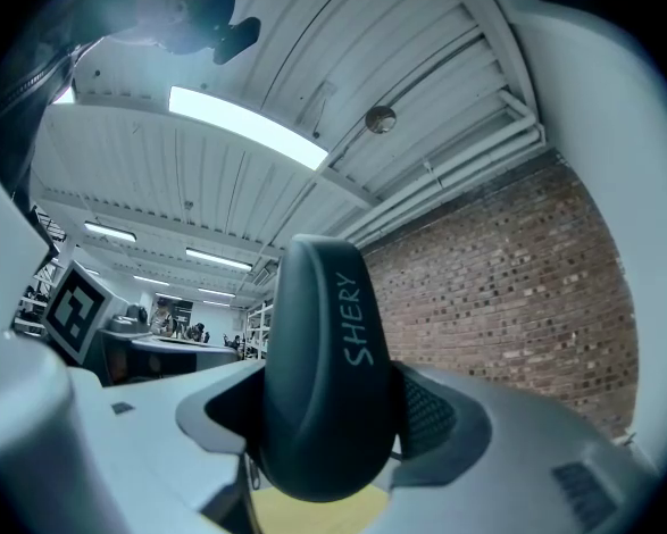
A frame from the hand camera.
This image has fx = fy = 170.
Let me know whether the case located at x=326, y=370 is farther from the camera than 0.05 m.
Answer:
yes
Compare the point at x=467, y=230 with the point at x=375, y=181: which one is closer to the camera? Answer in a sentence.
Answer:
The point at x=467, y=230 is nearer.
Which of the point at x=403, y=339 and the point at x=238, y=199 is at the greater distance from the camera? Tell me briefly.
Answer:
The point at x=238, y=199, I'd say.
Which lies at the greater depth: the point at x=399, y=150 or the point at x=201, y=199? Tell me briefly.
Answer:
Looks like the point at x=201, y=199.
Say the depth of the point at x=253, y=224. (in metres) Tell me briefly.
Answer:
Somewhere near 2.36 m.
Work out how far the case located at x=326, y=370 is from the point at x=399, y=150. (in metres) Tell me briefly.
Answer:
roughly 1.83 m
